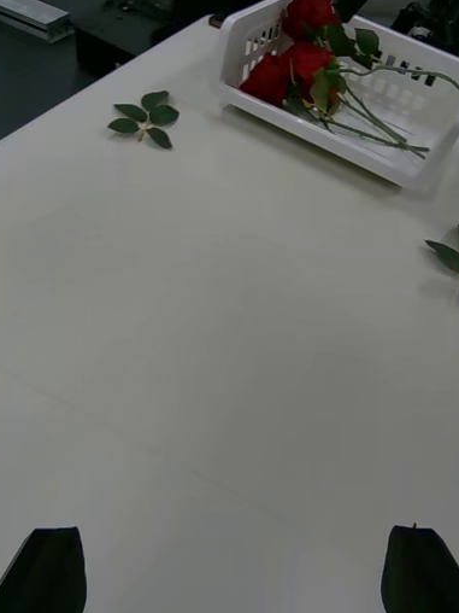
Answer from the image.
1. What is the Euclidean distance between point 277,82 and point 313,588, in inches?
about 25.3 in
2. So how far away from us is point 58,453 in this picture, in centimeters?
about 37.5 cm
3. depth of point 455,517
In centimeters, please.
about 39.4 cm
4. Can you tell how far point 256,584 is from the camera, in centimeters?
about 33.9 cm
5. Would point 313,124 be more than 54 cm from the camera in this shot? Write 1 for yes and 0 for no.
1
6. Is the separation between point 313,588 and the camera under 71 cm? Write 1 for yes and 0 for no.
1
